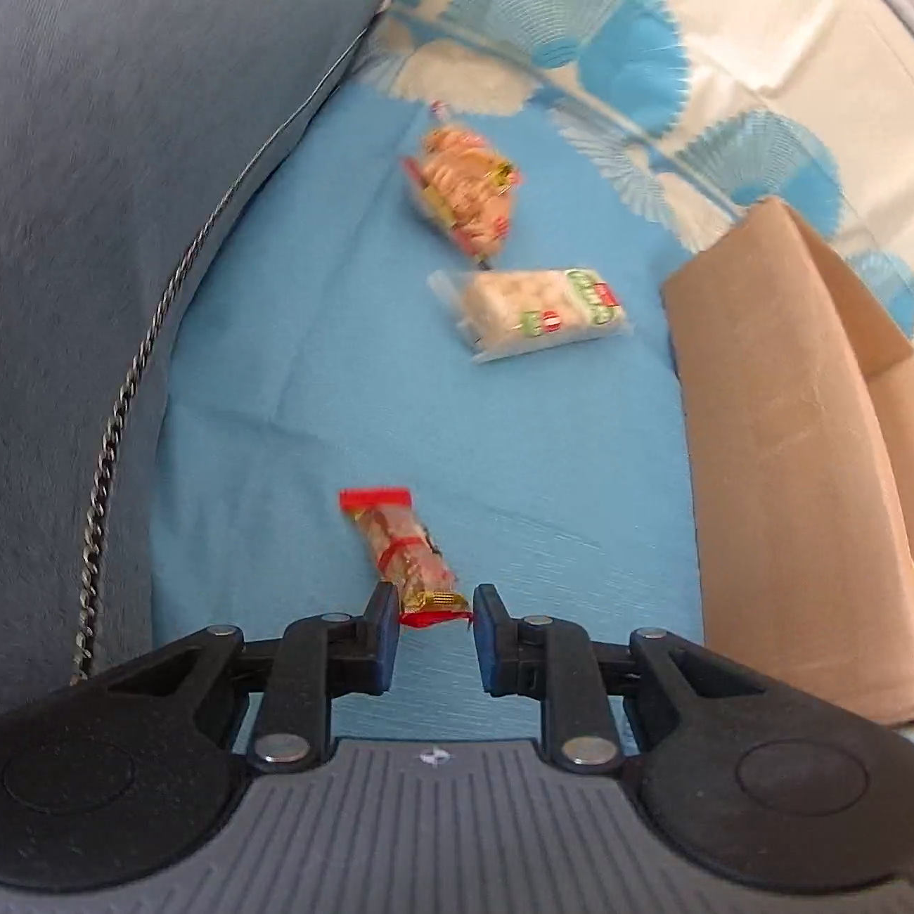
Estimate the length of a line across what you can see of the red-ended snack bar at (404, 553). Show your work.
Physical size ≈ 2.0 cm
Endpoints: (377, 568), (431, 540)
Size in the image = √((431 - 377)² + (568 - 540)²) = 61 px
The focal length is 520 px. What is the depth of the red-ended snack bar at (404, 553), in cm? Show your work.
Distance from the camera = focal length · physical size / size in the image = 520 · 2.0 / 61 = 17.0 cm
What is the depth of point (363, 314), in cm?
24.7
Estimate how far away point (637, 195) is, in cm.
43.4
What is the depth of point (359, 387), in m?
0.230
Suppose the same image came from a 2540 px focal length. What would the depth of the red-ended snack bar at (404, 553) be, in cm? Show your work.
Distance from the camera = focal length · physical size / size in the image = 2540 · 2.0 / 61 = 83.3 cm
